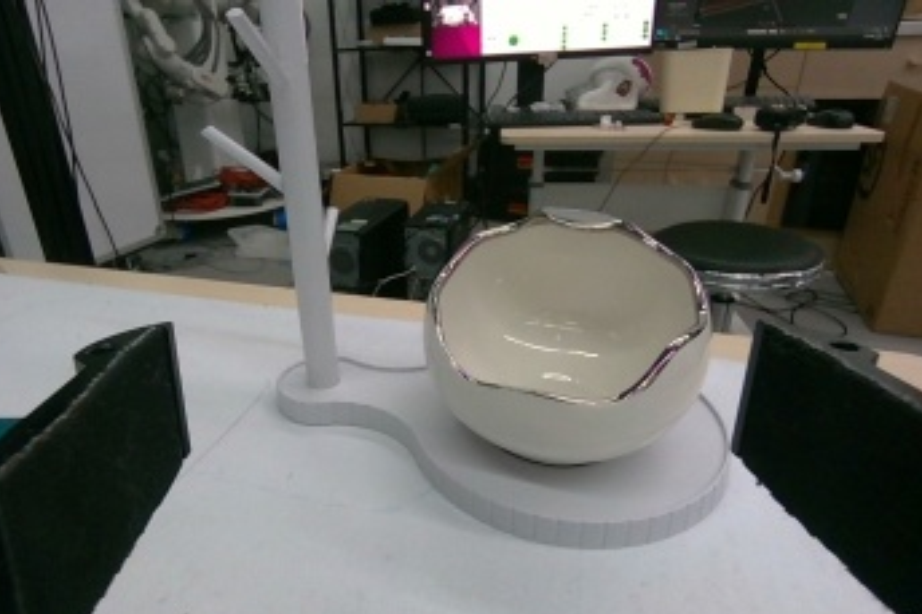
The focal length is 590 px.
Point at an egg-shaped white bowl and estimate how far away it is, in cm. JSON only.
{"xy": [569, 328], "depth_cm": 32.7}
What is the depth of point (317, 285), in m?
0.333
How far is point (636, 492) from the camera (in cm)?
26.6
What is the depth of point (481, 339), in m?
0.320
